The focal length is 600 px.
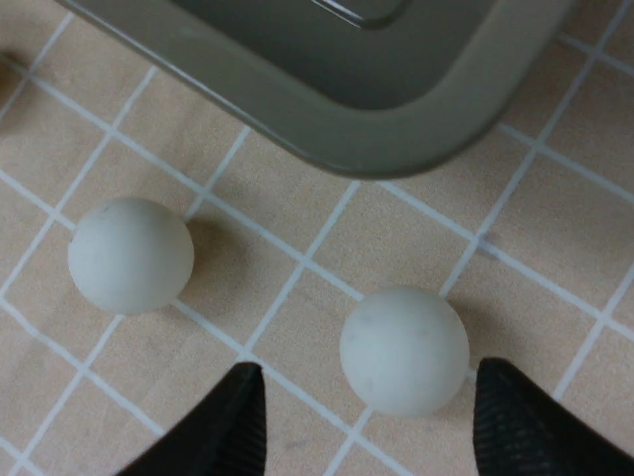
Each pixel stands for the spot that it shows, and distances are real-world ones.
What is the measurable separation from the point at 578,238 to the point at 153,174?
0.518 feet

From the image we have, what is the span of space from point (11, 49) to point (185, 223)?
0.369ft

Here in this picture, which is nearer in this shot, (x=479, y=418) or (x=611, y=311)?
(x=479, y=418)

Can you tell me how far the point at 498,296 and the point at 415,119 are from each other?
97 millimetres

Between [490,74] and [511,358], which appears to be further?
[511,358]

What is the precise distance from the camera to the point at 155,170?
0.776ft

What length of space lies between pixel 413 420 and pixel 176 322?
0.302 ft

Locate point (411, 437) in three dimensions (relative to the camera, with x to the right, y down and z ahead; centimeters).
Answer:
(3.2, 6.7, 19.8)

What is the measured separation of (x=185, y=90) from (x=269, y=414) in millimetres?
129

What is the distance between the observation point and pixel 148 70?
246 mm

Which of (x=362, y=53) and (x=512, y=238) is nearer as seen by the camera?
(x=512, y=238)

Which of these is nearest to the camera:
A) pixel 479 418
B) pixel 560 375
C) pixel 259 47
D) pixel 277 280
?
pixel 479 418

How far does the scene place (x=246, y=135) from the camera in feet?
0.761

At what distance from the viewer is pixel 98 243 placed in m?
0.193

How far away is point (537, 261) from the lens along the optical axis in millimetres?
201

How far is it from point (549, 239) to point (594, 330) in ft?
0.109

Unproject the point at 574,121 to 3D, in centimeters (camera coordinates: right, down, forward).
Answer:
(9.0, -4.1, 20.7)

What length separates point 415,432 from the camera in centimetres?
19.9

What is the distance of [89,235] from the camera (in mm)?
195

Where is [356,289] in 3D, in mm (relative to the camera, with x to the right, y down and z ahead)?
(14, 18, 212)

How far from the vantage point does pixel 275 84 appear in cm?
13.4

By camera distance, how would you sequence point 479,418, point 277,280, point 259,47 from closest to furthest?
point 479,418 → point 277,280 → point 259,47

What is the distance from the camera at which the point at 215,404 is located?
9.7 centimetres
